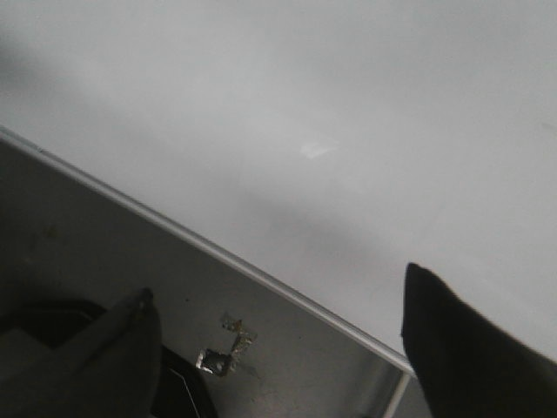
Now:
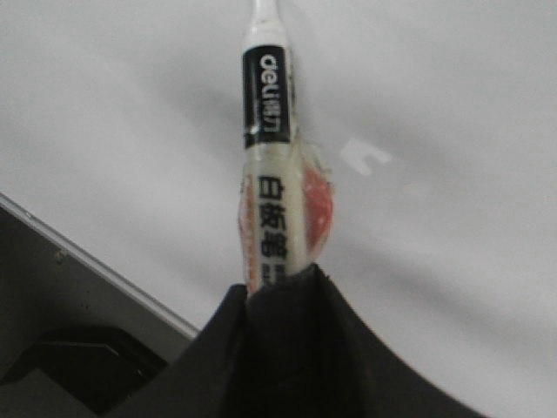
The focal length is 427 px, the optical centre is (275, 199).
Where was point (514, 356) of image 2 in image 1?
[360, 174]
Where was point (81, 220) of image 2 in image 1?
[85, 138]
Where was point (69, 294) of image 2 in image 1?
[41, 273]
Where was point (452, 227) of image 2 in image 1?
[317, 90]
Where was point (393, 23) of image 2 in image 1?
out of view
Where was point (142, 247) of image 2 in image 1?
[132, 152]
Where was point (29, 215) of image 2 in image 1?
[40, 142]
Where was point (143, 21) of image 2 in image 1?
out of view
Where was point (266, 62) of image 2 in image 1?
out of view
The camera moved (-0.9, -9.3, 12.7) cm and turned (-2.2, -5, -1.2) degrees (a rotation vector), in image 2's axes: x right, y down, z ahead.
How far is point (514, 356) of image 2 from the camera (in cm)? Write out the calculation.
Match in image 1: (360, 174)
Lens distortion: small
With the camera's turn undone = (360, 174) rotated by (2.2, 5, 1.2) degrees = (401, 159)
Disparity in y = 159 - 356 = -197 px
Pixels from centre = 159 - 199 = -40 px
Depth = (focal length * move down - pixels from centre * move ahead) / disparity = (427 * (-9.3) - (-40) * 12.7) / (-197) = (-3971.1 - (-508)) / (-197) = -3463.1 / (-197) = 17.6 cm
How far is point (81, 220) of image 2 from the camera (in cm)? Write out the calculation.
Match in image 1: (85, 138)
Lens distortion: small
With the camera's turn undone = (85, 138) rotated by (2.2, 5, 1.2) degrees = (128, 120)
Disparity in y = 120 - 220 = -100 px
Pixels from centre = 120 - 199 = -79 px
Depth = (focal length * move down - pixels from centre * move ahead) / disparity = (427 * (-9.3) - (-79) * 12.7) / (-100) = (-3971.1 - (-1003.3)) / (-100) = -2967.8 / (-100) = 29.7 cm
